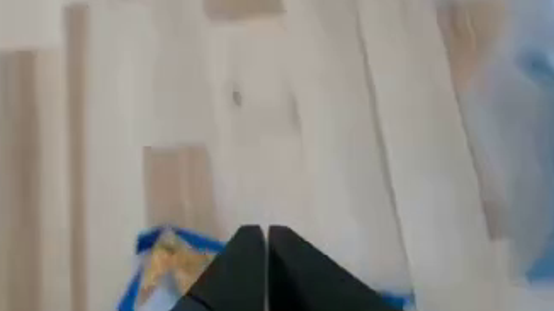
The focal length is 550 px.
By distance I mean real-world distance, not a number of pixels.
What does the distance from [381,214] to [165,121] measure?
125mm

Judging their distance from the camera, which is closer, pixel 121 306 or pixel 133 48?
pixel 121 306

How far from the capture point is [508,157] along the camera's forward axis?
0.979ft

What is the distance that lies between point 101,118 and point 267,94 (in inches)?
3.71

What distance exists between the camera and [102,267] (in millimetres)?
274

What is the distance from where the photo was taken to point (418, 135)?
302 millimetres

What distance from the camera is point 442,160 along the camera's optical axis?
29.8 centimetres

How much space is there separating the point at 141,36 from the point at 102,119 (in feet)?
0.19

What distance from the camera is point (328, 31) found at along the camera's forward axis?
1.049 ft

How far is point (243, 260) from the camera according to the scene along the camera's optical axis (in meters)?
0.09

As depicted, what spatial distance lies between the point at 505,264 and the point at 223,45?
188 mm

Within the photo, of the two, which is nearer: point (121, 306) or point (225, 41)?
point (121, 306)

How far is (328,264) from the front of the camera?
88 mm

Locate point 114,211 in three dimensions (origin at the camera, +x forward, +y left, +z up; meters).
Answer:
(0.283, 0.086, -0.030)

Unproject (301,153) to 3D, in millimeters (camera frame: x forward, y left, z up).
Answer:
(299, -12, 1)

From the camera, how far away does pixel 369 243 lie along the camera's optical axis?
284 millimetres

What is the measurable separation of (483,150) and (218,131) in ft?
0.46

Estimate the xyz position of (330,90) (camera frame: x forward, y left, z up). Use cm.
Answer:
(31.0, -2.8, 3.6)

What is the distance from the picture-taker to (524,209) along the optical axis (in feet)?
0.96

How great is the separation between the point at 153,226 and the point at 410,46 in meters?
0.17

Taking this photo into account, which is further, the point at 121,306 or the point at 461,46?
the point at 461,46
